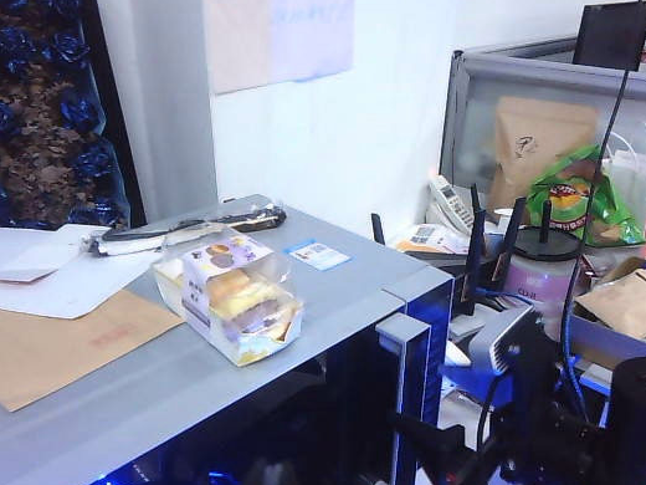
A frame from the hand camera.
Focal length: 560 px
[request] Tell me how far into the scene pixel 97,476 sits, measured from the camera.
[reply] The estimated depth of pixel 97,476 from the camera is 13 inches.
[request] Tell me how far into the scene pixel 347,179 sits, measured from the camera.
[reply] The estimated depth of pixel 347,179 from the camera is 42 inches.
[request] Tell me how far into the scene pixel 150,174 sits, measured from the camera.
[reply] The estimated depth of pixel 150,174 from the camera is 38 inches.
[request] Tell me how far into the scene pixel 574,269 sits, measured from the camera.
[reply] The estimated depth of pixel 574,269 from the camera is 36 inches.
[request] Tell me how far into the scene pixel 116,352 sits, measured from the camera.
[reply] The estimated depth of pixel 116,352 from the camera is 17 inches.
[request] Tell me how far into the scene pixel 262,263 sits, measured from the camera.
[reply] The estimated depth of pixel 262,263 from the camera is 17 inches.
